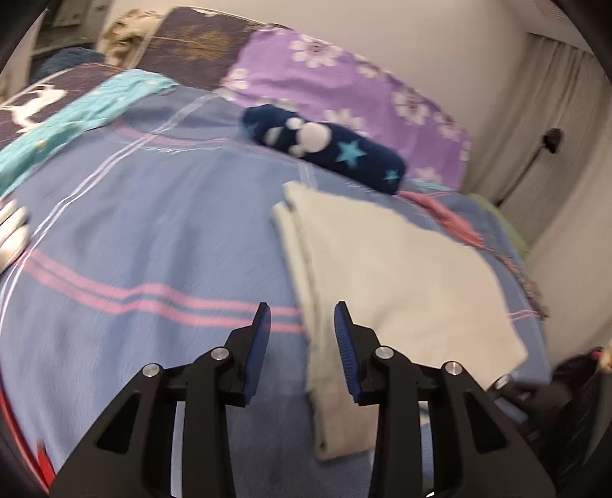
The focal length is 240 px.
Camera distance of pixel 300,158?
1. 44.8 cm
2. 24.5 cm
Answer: 1
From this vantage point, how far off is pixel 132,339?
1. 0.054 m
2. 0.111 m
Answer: 2
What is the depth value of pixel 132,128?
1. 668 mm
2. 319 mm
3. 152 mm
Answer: 2
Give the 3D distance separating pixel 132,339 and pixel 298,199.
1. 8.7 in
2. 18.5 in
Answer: 1
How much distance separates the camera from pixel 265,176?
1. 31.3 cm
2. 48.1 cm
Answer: 1
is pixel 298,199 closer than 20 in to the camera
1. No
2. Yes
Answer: 2
